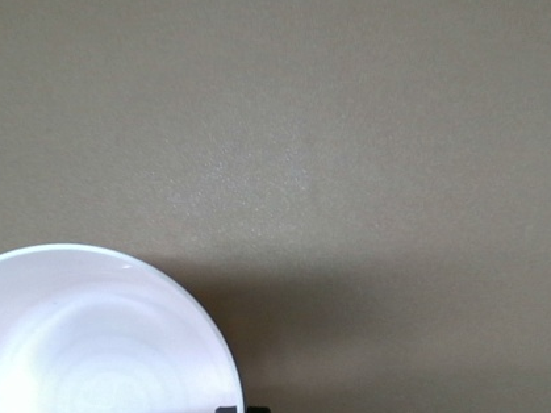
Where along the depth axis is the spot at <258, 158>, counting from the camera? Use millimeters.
195 mm
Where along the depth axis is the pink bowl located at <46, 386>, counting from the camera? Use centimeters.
18.3 cm
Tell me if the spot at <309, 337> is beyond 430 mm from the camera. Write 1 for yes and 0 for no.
0
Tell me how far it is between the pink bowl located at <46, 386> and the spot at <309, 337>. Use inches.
3.9 in
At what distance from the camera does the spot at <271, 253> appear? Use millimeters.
192 mm
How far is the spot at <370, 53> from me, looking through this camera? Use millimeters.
201 mm
